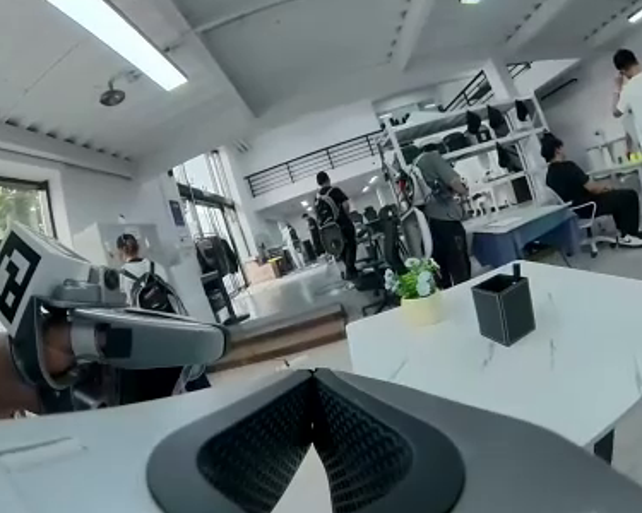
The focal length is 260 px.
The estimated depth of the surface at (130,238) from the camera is 2.19 metres.
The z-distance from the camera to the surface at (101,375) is 0.17 metres.
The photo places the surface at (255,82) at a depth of 2.47 metres.
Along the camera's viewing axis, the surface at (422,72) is 2.74 metres out.
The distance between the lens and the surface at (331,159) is 4.50 metres.
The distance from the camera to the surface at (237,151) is 4.52 metres.
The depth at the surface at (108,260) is 1.97 metres.
